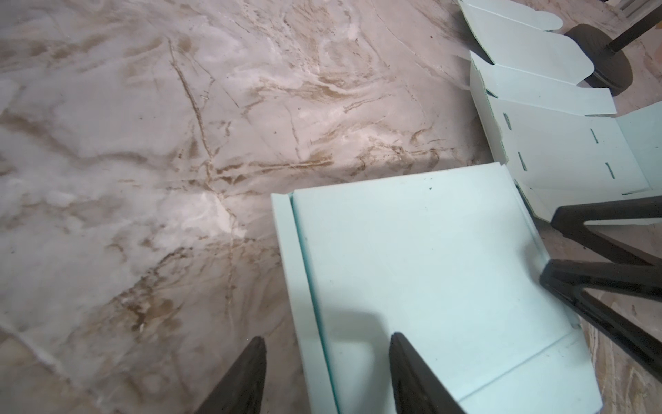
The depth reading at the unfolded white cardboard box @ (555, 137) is 260mm.
